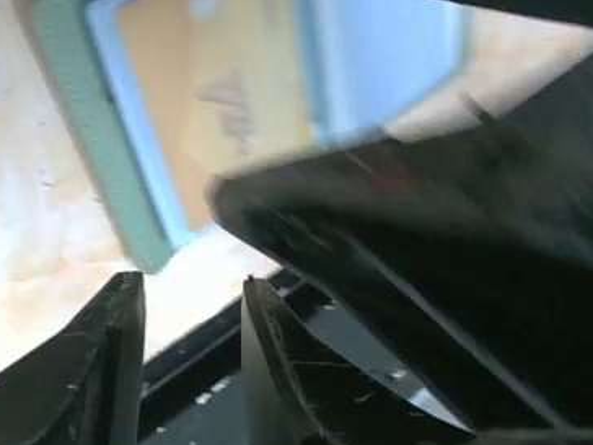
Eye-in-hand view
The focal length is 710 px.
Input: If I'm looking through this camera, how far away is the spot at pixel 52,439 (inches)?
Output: 2.6in
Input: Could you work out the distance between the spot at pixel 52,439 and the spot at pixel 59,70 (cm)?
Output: 13.6cm
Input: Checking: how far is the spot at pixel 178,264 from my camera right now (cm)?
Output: 25.3cm
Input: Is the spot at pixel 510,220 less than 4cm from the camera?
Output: no
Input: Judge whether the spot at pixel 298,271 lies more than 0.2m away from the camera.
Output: no
